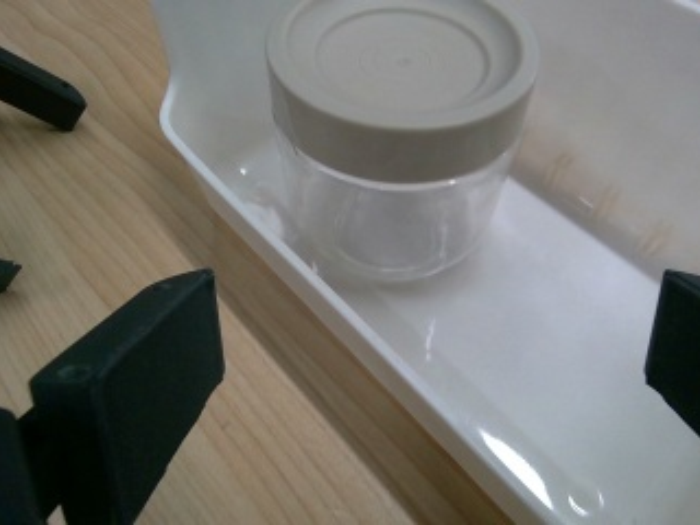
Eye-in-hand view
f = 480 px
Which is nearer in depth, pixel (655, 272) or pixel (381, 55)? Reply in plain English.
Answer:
Pixel (381, 55) is the nearer one.
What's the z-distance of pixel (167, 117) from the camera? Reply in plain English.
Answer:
17cm or so.
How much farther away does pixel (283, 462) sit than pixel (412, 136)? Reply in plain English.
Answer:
Just about 4cm.
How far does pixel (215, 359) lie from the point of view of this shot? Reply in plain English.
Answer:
Looks like 9cm.
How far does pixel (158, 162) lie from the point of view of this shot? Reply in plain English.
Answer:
The camera is 24cm from pixel (158, 162).
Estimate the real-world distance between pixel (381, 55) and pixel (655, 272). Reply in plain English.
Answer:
They're about 14cm apart.
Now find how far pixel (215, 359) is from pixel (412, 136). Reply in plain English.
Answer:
7cm or so.
